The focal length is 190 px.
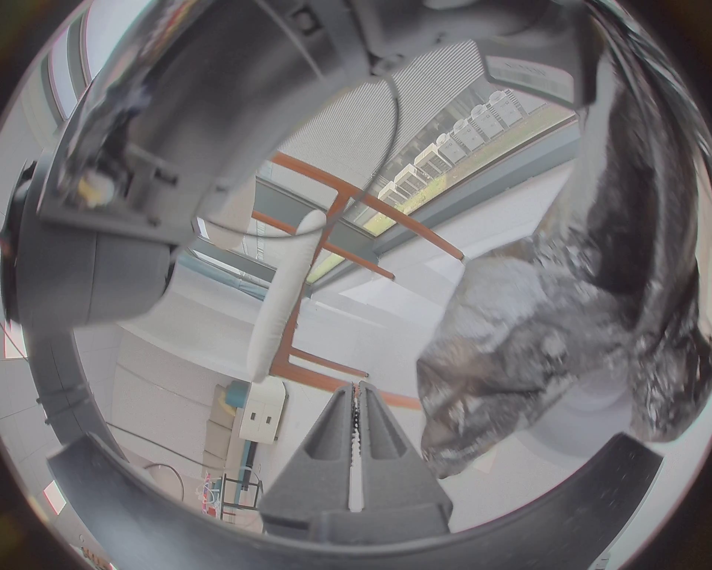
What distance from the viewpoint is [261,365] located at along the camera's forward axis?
25.2 centimetres

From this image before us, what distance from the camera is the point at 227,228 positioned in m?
0.52

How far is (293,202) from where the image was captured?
88.7 centimetres

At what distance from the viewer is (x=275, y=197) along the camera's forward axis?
33.91 inches
